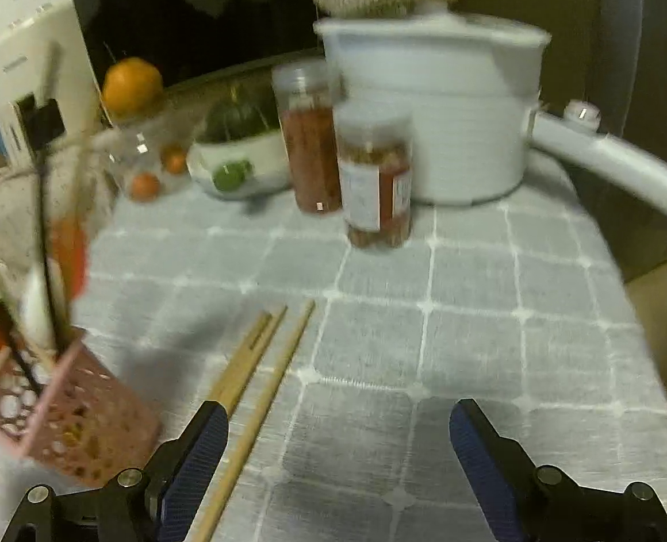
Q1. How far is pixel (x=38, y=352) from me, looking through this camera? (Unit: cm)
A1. 15.4 cm

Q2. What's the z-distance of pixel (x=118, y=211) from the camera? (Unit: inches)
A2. 16.9 in

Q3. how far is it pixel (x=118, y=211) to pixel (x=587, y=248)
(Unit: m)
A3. 0.565 m

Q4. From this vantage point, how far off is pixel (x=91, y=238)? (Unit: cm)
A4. 53.1 cm

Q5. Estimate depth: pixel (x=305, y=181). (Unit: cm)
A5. 32.6 cm

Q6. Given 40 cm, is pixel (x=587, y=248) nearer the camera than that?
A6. yes

